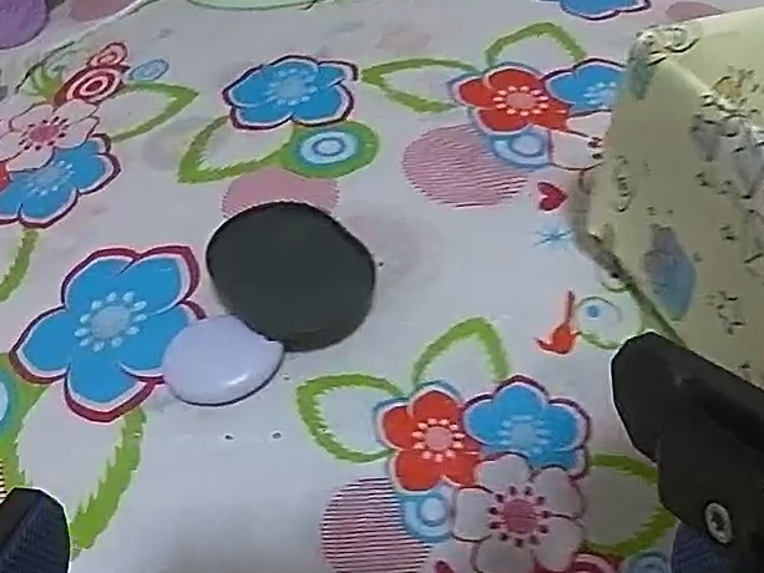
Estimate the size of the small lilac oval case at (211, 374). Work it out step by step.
Actual size ≈ 3.6 cm
Opposite edges: (194, 404), (244, 322)
Size in the image = √((244 - 194)² + (404 - 322)²) = 96 px
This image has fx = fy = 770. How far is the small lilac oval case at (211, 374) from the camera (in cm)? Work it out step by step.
Distance from the camera = focal length × actual size / size in the image = 770 × 3.6 / 96 = 28.9 cm
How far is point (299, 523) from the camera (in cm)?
23.0
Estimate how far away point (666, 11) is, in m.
0.452
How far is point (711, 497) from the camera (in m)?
0.079
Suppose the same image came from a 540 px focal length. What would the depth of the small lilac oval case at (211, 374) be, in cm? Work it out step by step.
Distance from the camera = focal length × actual size / size in the image = 540 × 3.6 / 96 = 20.2 cm
